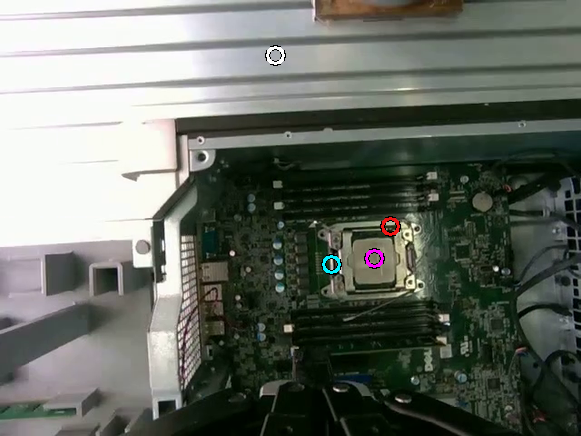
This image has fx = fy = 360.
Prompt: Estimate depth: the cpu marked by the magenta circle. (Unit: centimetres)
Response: 35.5 cm

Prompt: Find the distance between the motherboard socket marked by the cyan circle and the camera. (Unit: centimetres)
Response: 35.6 cm

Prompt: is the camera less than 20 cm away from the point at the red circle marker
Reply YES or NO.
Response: NO

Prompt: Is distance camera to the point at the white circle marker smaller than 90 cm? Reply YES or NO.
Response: YES

